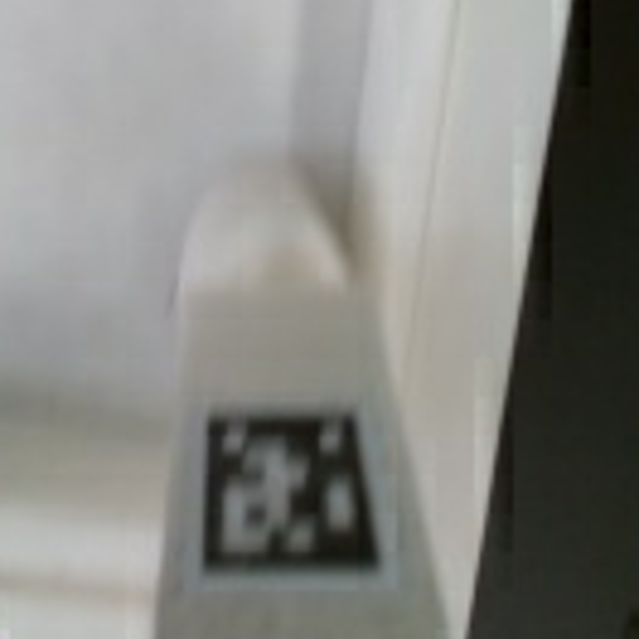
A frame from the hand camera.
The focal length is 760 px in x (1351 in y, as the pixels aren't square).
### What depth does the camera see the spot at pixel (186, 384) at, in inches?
The camera is 4.2 in from the spot at pixel (186, 384).

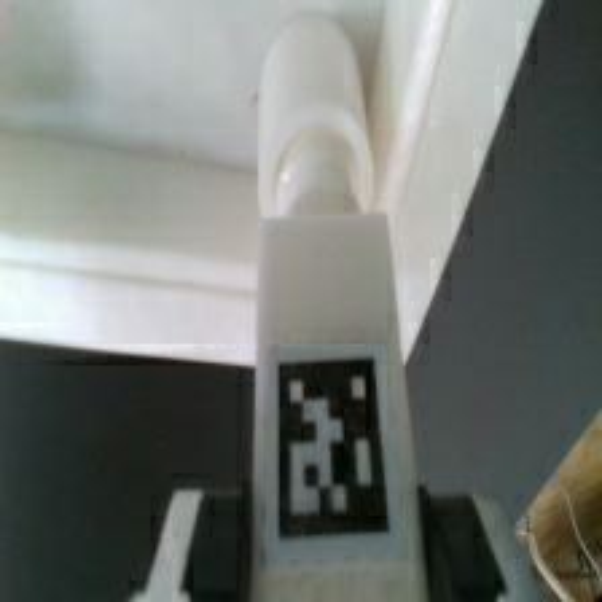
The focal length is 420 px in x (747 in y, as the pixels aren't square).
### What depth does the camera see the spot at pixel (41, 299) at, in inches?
The camera is 5.1 in from the spot at pixel (41, 299).

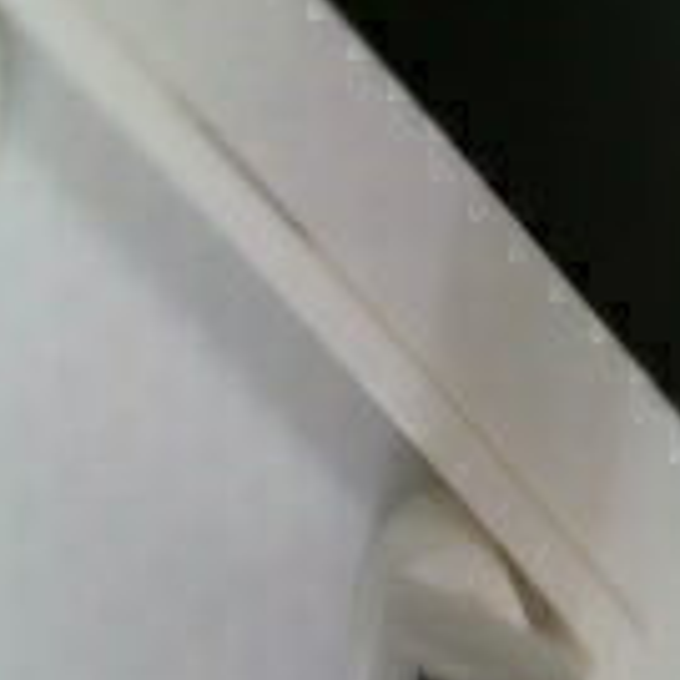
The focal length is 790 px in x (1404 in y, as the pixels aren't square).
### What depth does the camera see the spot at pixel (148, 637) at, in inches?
The camera is 6.3 in from the spot at pixel (148, 637).

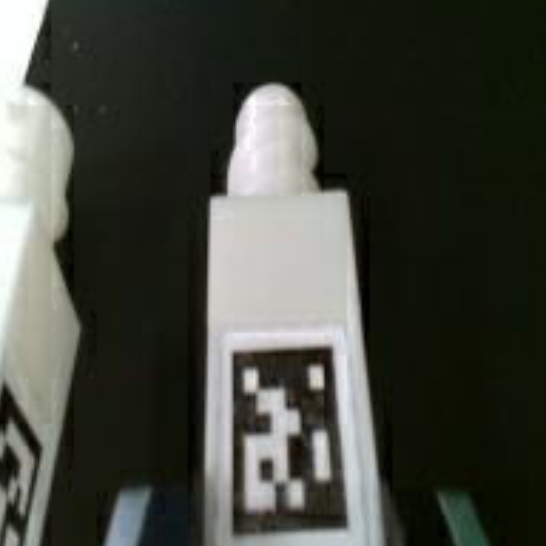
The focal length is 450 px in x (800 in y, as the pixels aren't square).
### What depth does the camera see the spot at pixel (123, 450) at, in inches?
The camera is 4.3 in from the spot at pixel (123, 450).

